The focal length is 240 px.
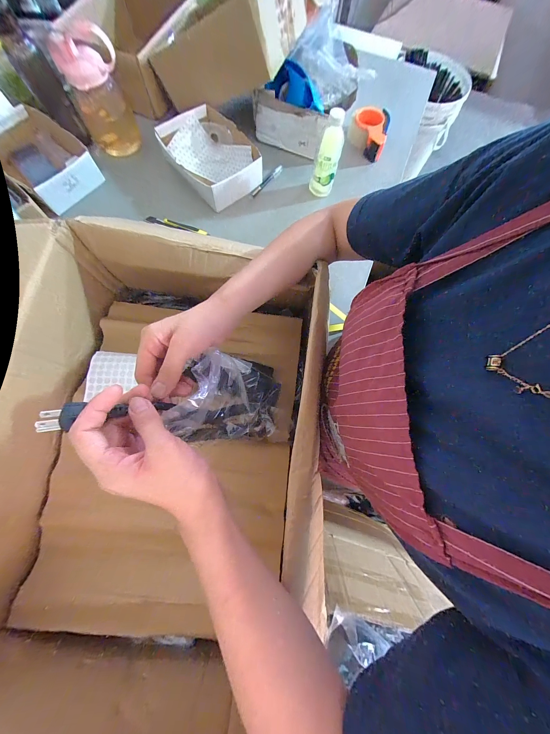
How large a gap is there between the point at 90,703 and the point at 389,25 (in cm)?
234.4

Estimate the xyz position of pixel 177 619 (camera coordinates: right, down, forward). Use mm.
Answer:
(-128, 331, 321)

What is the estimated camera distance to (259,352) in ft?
1.444

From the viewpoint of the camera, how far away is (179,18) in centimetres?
55.7

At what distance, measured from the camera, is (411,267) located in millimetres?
221

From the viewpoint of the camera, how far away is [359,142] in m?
0.690

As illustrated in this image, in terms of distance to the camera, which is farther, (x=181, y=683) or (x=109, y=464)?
(x=181, y=683)

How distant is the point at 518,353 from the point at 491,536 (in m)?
0.113

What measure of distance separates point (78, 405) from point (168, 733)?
330 mm

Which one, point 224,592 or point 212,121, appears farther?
point 212,121

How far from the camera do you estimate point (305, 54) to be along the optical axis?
0.618 meters

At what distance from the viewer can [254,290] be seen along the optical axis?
1.030ft

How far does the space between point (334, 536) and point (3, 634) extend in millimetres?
538

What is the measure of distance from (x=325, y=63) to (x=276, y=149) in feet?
0.645

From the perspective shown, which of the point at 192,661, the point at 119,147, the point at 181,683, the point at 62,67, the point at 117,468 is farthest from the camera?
the point at 119,147

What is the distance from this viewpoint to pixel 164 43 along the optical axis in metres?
0.635

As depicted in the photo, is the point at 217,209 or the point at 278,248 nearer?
the point at 278,248

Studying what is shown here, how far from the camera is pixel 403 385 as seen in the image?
19.8cm

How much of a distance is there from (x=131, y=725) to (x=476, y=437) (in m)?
0.419

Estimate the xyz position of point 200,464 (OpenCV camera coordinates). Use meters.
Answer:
(-0.066, 0.087, 0.219)

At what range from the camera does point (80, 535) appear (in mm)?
356

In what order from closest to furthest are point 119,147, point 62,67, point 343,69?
1. point 62,67
2. point 343,69
3. point 119,147

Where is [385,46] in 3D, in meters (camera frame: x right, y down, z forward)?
(0.473, -1.373, 1.050)
